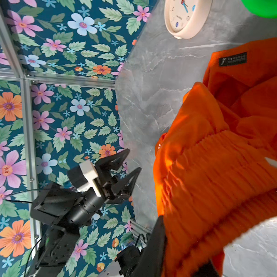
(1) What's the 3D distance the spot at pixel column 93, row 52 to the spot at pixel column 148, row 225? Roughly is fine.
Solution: 0.74 m
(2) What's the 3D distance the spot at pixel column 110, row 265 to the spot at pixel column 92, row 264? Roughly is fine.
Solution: 0.34 m
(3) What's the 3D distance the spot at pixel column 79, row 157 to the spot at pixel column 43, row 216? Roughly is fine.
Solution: 0.48 m
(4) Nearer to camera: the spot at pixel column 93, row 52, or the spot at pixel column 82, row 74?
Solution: the spot at pixel column 93, row 52
